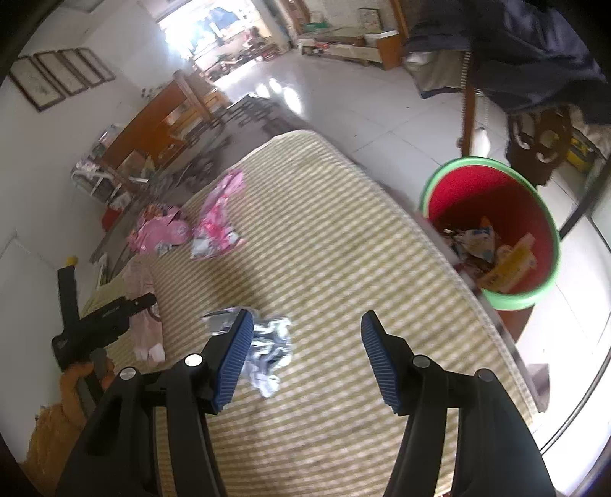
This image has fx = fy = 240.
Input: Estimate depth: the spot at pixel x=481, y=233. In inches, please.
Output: Around 14.5 inches.
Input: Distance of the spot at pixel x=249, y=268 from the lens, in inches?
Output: Around 10.8 inches.
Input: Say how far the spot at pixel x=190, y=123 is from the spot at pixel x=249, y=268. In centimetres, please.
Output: Around 64.0 centimetres.
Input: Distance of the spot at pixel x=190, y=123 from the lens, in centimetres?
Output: Around 60.9 centimetres.
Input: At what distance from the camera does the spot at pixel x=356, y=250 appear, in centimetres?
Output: Around 22.9 centimetres.
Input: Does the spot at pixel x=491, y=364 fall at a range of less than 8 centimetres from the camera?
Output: No.
